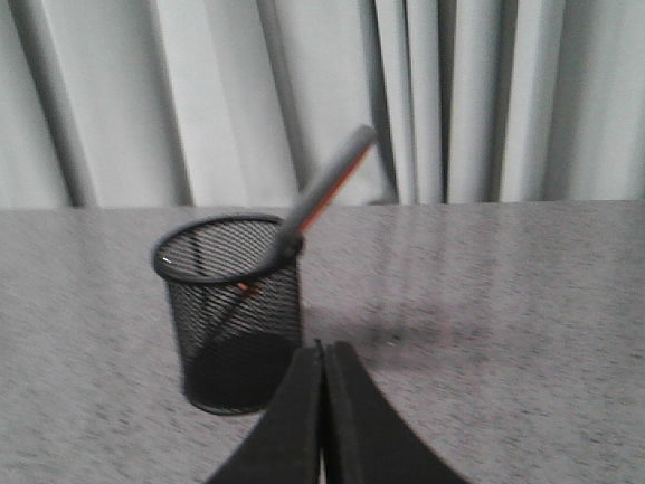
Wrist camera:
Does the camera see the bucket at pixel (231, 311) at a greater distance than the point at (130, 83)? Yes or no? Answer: No
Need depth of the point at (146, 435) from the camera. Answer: Depth: 32 centimeters.
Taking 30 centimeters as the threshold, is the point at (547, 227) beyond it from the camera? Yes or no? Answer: Yes
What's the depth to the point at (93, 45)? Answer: The camera is 59 centimeters from the point at (93, 45).
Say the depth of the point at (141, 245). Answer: Close to 55 centimeters.
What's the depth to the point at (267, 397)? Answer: That's 33 centimeters.
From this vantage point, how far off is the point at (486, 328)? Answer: 39 centimeters, roughly.
